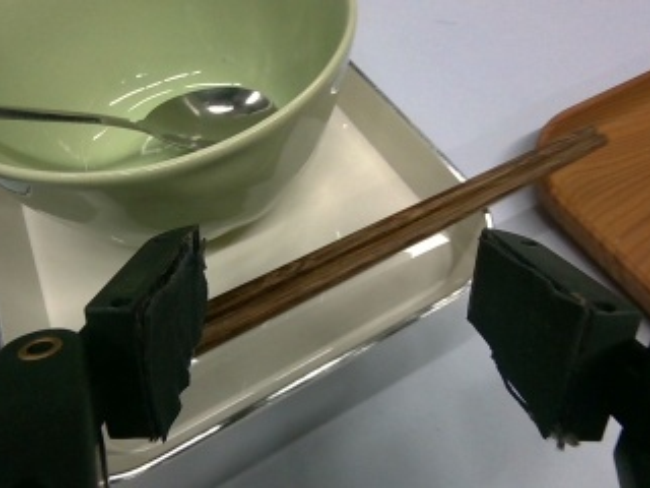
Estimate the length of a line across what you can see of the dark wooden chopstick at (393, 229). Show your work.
Physical span ~ 1.0 cm
Edge pixels: (388, 218), (403, 249)
Span in pixels = sqrt((403 - 388)**2 + (249 - 218)**2) = 34 px
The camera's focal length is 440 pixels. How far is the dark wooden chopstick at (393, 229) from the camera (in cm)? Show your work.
Depth = focal length * physical span / span in pixels = 440 * 1.0 / 34 = 12.9 cm
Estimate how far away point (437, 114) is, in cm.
18.3
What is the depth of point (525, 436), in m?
0.119
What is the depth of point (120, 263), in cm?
15.4
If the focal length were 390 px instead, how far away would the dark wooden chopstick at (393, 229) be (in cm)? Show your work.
Depth = focal length * physical span / span in pixels = 390 * 1.0 / 34 = 11.5 cm
